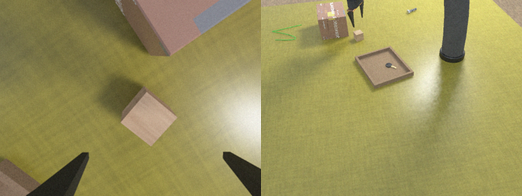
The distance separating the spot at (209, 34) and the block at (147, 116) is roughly 0.085 meters.
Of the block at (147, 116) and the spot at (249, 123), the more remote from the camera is the spot at (249, 123).
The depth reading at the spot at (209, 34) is 0.164 meters.
